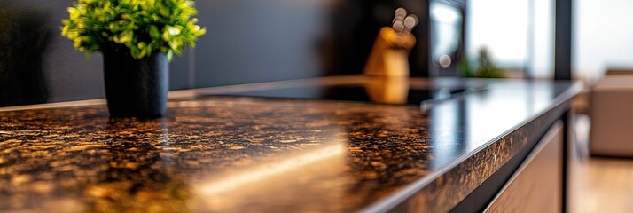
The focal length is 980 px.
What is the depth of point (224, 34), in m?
2.007
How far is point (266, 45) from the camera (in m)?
2.176
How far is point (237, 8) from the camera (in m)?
2.042
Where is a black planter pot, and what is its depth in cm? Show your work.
Position in the image: (136, 85)
Edges: (104, 60), (166, 107)
Size in the image = sqrt((166 - 104)**2 + (107 - 60)**2) = 78 px
Physical size ~ 12.0 cm
Distance from the camera = focal length * physical size / size in the image = 980 * 12.0 / 78 = 150.8 cm
